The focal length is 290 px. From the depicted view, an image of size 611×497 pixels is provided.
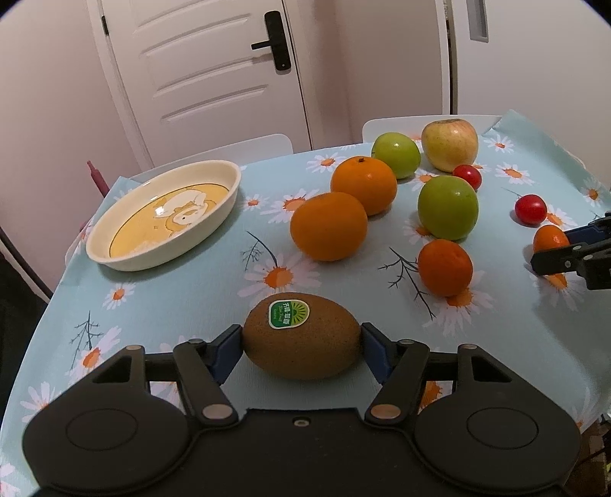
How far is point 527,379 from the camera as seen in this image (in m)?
0.119

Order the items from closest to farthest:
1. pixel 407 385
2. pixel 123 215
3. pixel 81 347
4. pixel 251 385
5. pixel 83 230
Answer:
1. pixel 407 385
2. pixel 251 385
3. pixel 81 347
4. pixel 83 230
5. pixel 123 215

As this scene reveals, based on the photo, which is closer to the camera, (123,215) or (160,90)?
(123,215)

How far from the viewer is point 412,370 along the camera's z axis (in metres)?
0.079

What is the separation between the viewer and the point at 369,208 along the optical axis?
239mm

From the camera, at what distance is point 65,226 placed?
670mm

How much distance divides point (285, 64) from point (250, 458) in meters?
1.258

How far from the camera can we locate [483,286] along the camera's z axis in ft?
0.575

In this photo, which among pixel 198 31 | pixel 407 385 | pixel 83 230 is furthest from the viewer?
pixel 198 31

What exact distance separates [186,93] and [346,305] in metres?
1.239

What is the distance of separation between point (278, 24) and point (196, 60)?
37.0 cm

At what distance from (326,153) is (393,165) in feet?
0.419

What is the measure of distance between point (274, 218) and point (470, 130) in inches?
9.66

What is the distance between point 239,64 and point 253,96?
6.39 inches

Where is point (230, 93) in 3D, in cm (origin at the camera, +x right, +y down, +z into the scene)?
(-30.9, -73.1, 103.3)

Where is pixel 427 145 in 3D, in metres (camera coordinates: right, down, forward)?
(0.146, -0.139, 0.288)

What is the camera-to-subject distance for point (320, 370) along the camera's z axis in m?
0.132

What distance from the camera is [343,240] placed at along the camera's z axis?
19.9 centimetres

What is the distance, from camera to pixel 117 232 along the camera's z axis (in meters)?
0.314

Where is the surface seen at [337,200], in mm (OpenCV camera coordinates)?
(26, -47, 206)

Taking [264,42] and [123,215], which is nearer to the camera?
[123,215]

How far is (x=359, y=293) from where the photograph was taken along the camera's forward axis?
194 millimetres

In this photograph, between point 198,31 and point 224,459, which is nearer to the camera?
point 224,459
